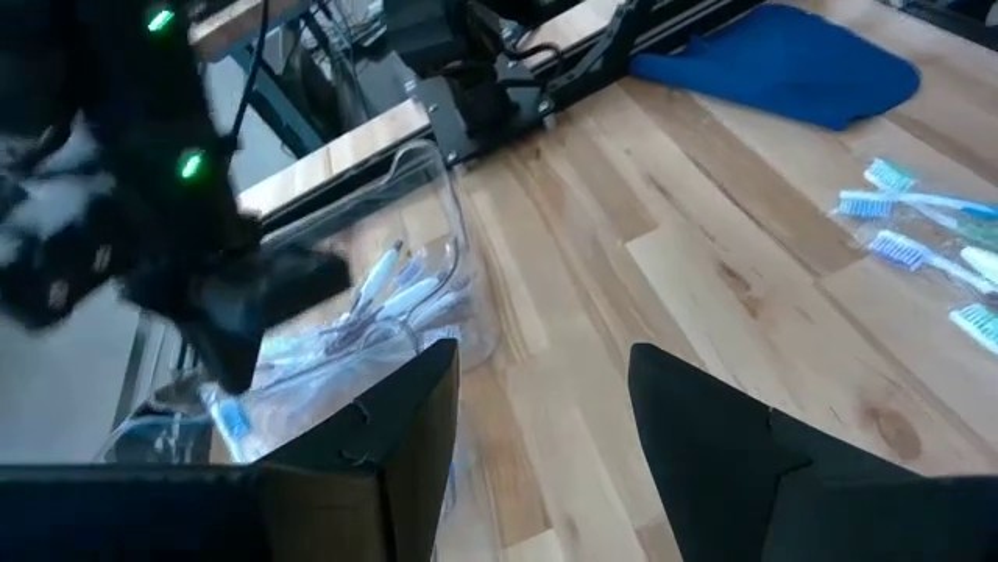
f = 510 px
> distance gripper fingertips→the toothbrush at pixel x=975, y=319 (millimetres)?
~311 millimeters
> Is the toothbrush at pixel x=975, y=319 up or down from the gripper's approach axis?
down
